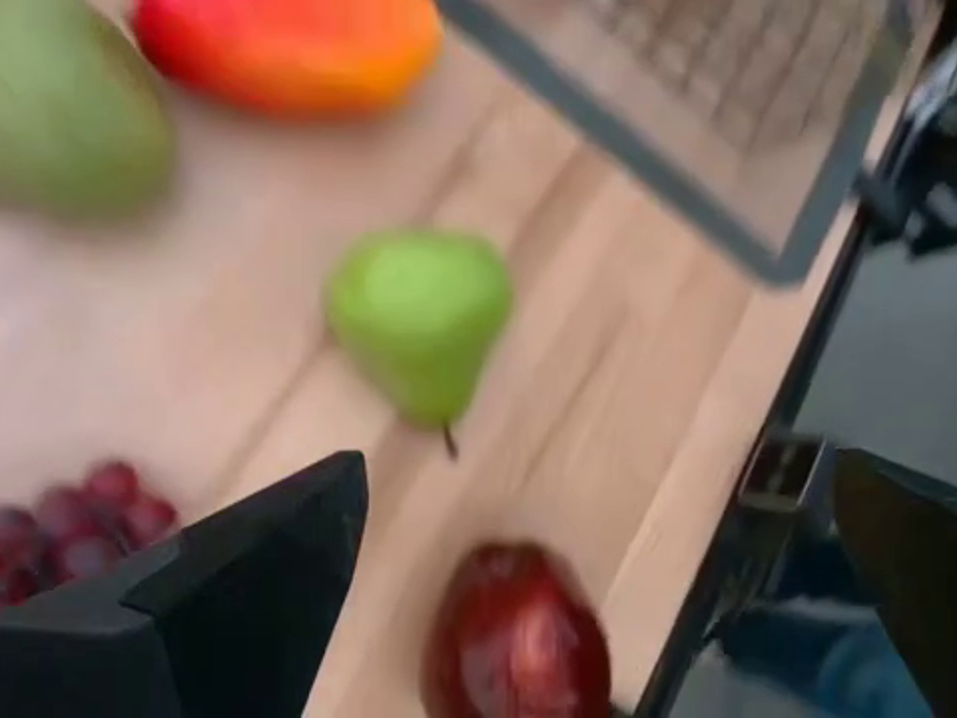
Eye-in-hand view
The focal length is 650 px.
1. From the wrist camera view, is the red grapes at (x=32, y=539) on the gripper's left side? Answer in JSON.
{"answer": true}
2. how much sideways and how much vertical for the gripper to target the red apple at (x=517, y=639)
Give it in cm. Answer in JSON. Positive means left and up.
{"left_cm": 1.8, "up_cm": -12.3}
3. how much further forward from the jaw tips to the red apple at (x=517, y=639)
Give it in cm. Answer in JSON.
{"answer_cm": 9.5}
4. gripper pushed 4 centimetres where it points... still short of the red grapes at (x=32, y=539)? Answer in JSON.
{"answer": true}
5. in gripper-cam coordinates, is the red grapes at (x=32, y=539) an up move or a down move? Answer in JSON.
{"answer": "down"}
